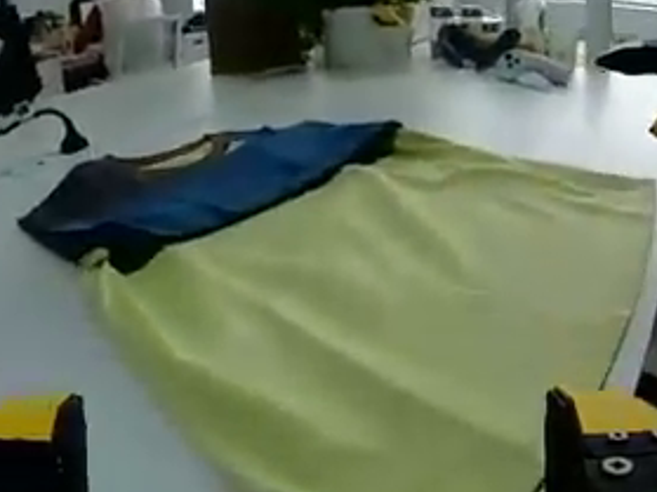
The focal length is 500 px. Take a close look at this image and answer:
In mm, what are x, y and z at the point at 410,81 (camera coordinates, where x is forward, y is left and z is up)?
(803, -142, 278)

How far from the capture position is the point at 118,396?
19.5cm

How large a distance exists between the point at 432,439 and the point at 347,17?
94.0cm

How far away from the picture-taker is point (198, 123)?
0.62 m

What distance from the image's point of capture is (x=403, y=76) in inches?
33.97

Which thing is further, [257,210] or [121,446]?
[257,210]

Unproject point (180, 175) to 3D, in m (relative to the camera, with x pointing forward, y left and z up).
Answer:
(0.425, 0.132, 0.061)

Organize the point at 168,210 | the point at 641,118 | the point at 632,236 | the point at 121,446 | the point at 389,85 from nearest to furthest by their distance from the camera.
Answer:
the point at 121,446 → the point at 632,236 → the point at 168,210 → the point at 641,118 → the point at 389,85

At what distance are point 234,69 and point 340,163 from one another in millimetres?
738

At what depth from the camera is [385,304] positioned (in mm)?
248

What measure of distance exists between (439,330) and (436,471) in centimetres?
8.1

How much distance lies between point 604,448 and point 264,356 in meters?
0.16

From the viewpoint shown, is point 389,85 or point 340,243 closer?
point 340,243

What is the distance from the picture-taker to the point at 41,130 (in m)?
0.68

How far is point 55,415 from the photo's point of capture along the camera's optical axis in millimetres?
93

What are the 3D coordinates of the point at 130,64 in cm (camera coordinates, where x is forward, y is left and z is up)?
(257.3, 115.6, 102.6)

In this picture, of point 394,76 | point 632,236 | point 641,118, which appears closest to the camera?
point 632,236

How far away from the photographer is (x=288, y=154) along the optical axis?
1.489 ft

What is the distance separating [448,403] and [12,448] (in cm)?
15.3

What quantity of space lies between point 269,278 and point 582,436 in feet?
0.68

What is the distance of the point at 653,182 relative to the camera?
356mm

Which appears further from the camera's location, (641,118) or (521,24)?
(521,24)

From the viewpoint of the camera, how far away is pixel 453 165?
399 millimetres
